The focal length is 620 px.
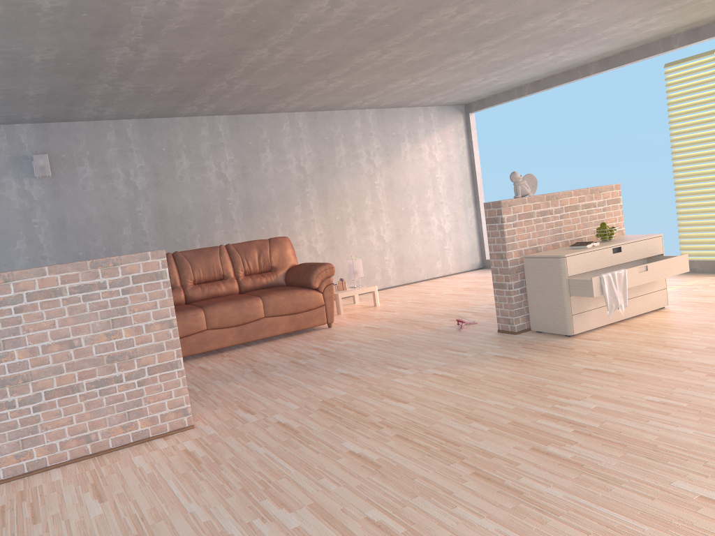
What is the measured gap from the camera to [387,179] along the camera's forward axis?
8.57m

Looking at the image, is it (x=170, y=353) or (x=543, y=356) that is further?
(x=543, y=356)

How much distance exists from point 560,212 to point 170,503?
3771 mm

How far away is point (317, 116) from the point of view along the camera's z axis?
803 centimetres

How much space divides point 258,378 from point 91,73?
272cm

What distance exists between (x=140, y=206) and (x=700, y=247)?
19.9 ft

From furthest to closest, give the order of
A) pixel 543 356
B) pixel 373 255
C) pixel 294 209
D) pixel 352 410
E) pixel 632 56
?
pixel 373 255, pixel 294 209, pixel 632 56, pixel 543 356, pixel 352 410

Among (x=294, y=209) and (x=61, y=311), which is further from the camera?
(x=294, y=209)

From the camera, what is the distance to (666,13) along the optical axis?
17.7ft

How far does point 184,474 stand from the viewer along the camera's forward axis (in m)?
2.94

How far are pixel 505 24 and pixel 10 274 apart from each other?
4082 millimetres

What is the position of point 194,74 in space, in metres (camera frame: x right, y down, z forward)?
(-1.40, -1.66, 5.31)

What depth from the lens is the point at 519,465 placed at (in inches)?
101

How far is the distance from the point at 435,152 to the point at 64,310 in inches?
259

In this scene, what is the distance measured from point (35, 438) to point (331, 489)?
169 cm

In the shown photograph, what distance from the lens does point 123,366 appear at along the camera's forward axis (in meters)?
3.43

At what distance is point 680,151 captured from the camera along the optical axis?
6.50 meters

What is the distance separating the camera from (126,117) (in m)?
6.77

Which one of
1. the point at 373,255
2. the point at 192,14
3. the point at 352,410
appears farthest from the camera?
the point at 373,255

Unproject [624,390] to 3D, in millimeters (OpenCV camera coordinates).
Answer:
(1415, 649, 3280)

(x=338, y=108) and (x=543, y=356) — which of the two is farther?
(x=338, y=108)

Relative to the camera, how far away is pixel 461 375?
3969 mm

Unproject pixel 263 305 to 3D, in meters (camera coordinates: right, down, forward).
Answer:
(-0.89, 0.35, 5.86)
